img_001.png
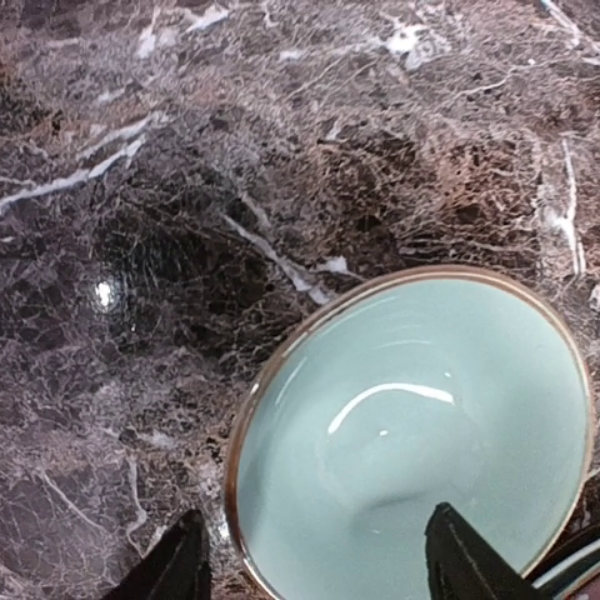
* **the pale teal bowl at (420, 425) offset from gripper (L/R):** 4 cm to the right
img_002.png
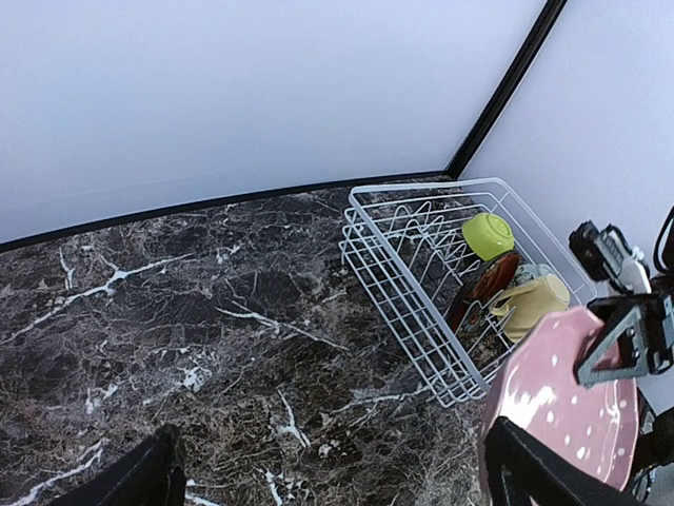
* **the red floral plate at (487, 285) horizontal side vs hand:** right
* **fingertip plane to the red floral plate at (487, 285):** 33 cm
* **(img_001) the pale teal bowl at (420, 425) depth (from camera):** 14 cm
